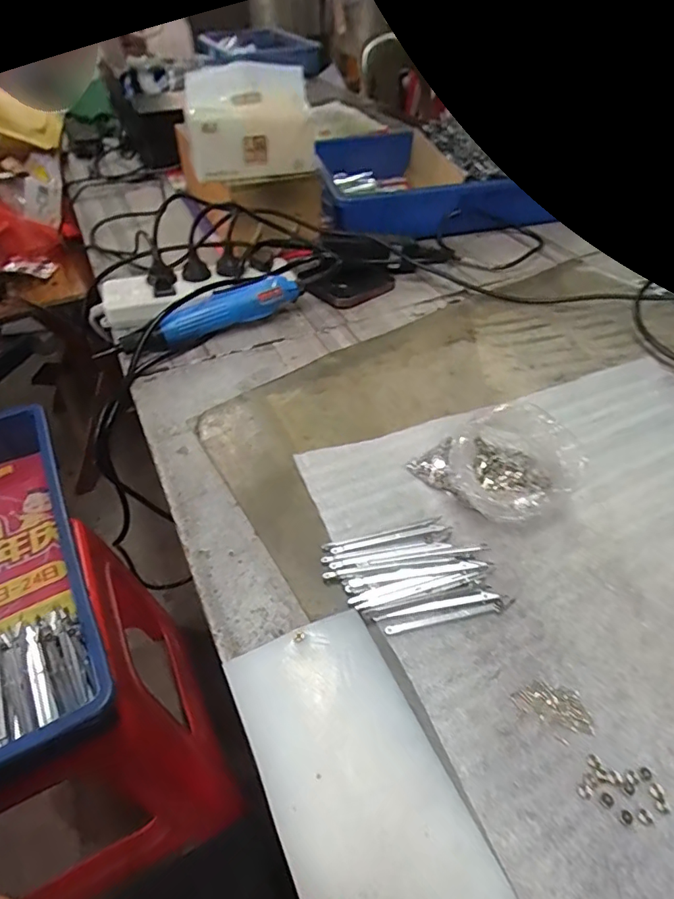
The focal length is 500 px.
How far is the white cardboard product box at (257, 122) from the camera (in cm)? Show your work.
Endpoints: (184, 122), (312, 122)
True size ≈ 15.9 cm
Size in the image = 312 − 184 = 128 px
Distance = focal length × true size / size in the image = 500 × 15.9 / 128 = 62.1 cm
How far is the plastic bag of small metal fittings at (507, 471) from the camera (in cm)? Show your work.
Endpoints: (437, 443), (561, 512)
True size ≈ 11.5 cm
Size in the image = √((561 − 437)² + (512 − 443)²) = 142 px
Distance = focal length × true size / size in the image = 500 × 11.5 / 142 = 40.5 cm
